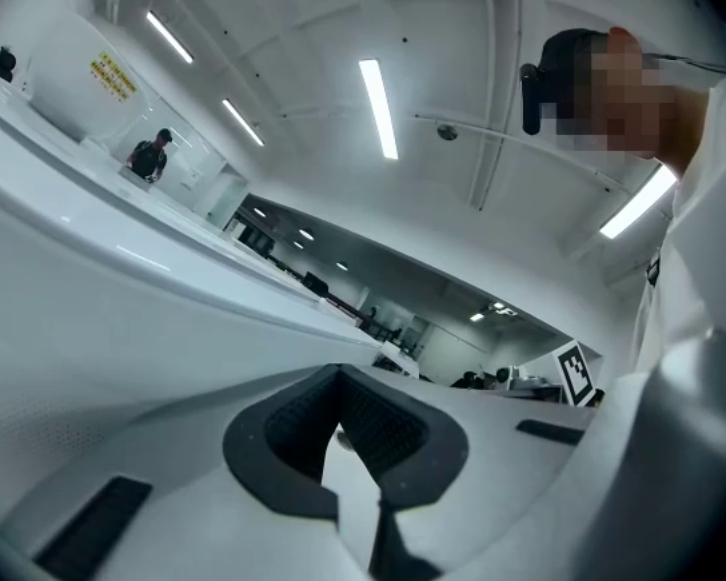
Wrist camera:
Prompt: which one closer to camera, pixel [308, 87] or pixel [230, 147]? Format: JSON
Response: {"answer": "pixel [308, 87]"}

Prompt: Quick one: depth of pixel [475, 306]? Report lengths in cm. Format: JSON
Response: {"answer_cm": 459}

Prompt: How far off is pixel [323, 234] from whoever took this picture? Report lengths in cm. Format: JSON
Response: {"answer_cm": 524}

Prompt: Can you tell how far pixel [390, 146] is from the camera? Report lengths in cm. Format: JSON
Response: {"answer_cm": 202}

